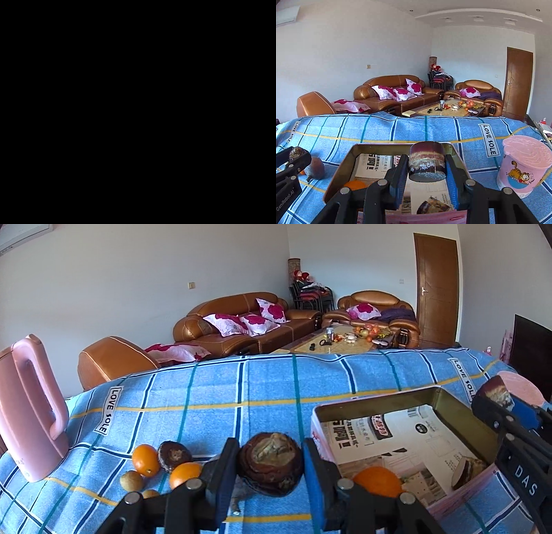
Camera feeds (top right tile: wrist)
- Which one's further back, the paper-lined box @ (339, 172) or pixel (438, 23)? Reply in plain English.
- Of the two, the paper-lined box @ (339, 172) and pixel (438, 23), the farther is pixel (438, 23).
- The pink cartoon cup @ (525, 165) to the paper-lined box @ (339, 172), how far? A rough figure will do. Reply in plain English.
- Going straight from the pink cartoon cup @ (525, 165) to the paper-lined box @ (339, 172) covers 0.3 metres.
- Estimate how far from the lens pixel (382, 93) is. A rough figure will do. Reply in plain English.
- Pixel (382, 93) appears at a camera distance of 2.2 metres.
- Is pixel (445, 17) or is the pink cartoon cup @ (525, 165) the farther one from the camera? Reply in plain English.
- Given pixel (445, 17) and the pink cartoon cup @ (525, 165), the farther one from the lens is pixel (445, 17).
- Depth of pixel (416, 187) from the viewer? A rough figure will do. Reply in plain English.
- As far as I can tell, pixel (416, 187) is 0.2 metres from the camera.
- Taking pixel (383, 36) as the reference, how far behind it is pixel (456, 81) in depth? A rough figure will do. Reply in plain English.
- Pixel (456, 81) is farther from the camera than pixel (383, 36) by 1.4 metres.
